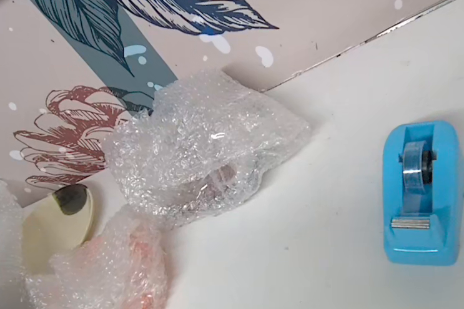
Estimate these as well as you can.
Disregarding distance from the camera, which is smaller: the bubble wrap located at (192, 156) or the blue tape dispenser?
the blue tape dispenser
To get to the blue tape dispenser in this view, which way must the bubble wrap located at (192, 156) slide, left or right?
right
